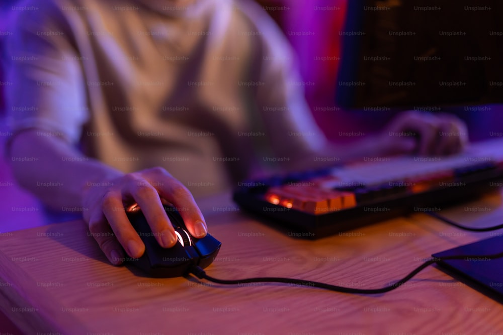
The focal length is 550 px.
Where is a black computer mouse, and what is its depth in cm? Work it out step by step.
Location: (174, 254)
Edges: (131, 223), (213, 259)
Size in the image = √((213 − 131)² + (259 − 223)²) = 90 px
True size ≈ 8.5 cm
Distance from the camera = focal length × true size ÷ size in the image = 550 × 8.5 ÷ 90 = 51.9 cm
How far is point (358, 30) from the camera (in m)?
0.591
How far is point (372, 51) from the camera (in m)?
0.600
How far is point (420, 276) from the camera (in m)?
0.529
